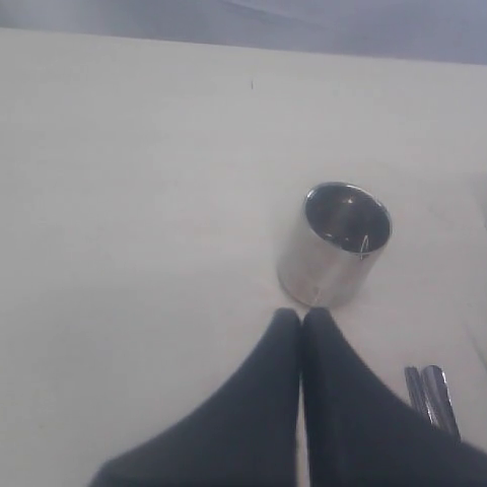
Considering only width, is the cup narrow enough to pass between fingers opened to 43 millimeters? no
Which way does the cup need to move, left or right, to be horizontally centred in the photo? left
